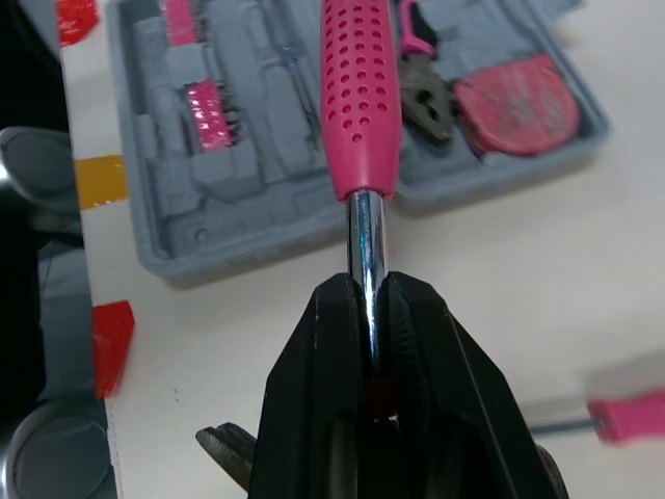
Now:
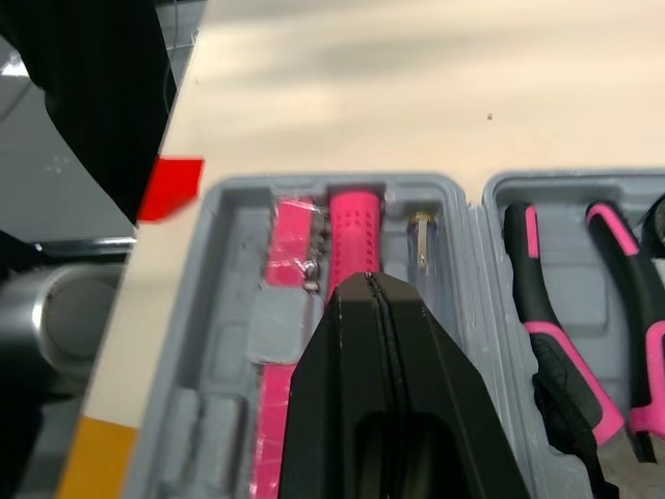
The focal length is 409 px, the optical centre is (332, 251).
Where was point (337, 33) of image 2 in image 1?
out of view
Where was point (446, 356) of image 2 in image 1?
on the gripper
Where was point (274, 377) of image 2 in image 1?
[200, 99]
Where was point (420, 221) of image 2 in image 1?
out of view
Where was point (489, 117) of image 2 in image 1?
out of view
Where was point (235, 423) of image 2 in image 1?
[184, 135]
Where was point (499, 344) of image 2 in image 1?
hidden
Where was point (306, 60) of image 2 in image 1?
out of view
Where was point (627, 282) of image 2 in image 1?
out of view
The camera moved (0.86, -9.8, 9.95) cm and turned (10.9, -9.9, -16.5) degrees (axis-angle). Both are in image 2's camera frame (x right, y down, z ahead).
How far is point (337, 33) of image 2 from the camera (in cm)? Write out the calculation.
In image 1: out of view, so can't triangulate
Depth ≈ 29.7 cm
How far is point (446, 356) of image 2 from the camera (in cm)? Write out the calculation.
In image 1: it moves with the camera, so can't triangulate
Depth ≈ 6.6 cm
